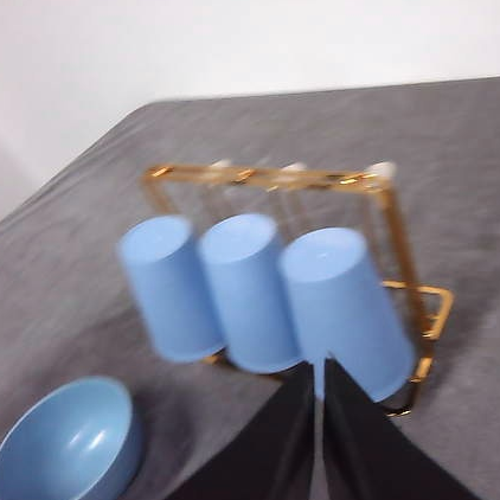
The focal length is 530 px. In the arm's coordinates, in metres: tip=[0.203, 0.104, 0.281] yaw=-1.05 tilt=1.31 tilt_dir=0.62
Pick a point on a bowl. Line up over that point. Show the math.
Bowl: pixel (64, 448)
Going straight down, the gripper lands: below the image
Gap right in the image ≈ -0.312 m
Gap up in the image ≈ 0.184 m
Image right, in the arm's axes = (cos(yaw), sin(yaw)) = (cos(-1.05), sin(-1.05)) = (0.498, -0.867)
Image up, in the arm's axes = (-sin(yaw), cos(yaw)) = (0.867, 0.498)
Move = gap right * image right + gap up * image up = -0.312 * (0.498, -0.867) + 0.184 * (0.867, 0.498) = (0.004, 0.362) m
New position = tip + move = (0.203, 0.104) + (0.004, 0.362) = (0.207, 0.466) m
Length of the move = sqrt(0.004^2 + 0.362^2) = 0.362 m
Lined up already (within 0.02 m)? 0.362 >= 0.02, so no
